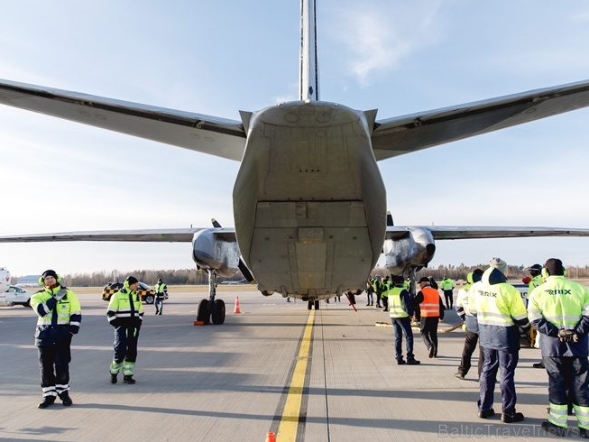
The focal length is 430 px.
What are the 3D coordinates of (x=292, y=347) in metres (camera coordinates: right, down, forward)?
(-0.04, 2.73, 9.30)

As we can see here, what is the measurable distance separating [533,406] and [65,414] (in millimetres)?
5318

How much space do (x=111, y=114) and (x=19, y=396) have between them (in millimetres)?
3827

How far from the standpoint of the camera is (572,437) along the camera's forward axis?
393 cm

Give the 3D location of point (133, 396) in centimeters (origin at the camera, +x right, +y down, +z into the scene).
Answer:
(-206, 224, 558)

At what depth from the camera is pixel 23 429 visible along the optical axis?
4378mm

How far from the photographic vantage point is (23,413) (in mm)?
4931

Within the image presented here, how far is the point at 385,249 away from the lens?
516 inches

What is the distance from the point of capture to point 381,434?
4.06m

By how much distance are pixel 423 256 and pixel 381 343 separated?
9.45ft

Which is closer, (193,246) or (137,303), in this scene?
(137,303)

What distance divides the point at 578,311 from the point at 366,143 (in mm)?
2894

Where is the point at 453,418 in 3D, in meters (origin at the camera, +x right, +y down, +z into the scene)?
(1.67, 2.08, 4.48)

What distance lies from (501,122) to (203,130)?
3.84 meters

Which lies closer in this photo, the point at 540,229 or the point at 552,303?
the point at 552,303

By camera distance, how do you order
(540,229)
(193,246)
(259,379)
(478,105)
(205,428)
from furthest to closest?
(540,229) > (193,246) > (259,379) > (478,105) > (205,428)

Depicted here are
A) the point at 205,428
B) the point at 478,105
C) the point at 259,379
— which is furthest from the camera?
the point at 259,379

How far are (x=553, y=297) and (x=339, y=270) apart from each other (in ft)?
14.8

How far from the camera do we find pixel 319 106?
4.87 metres

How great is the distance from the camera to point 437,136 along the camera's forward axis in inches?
231

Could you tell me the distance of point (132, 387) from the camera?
6.07m

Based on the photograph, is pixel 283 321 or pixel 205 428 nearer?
pixel 205 428

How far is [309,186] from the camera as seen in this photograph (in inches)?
249
